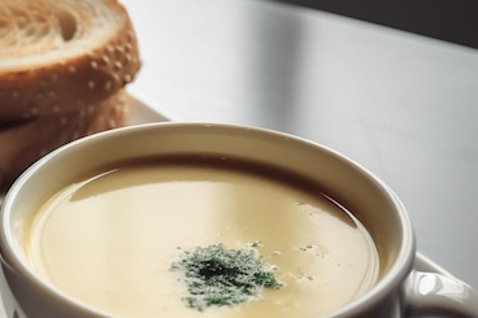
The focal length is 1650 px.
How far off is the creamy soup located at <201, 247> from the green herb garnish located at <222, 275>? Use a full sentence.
From the green herb garnish located at <222, 275> to the creamy soup located at <201, 247> it is 18 millimetres.
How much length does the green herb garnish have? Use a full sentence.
Based on the photo, the length of the green herb garnish is estimated at 27 millimetres.
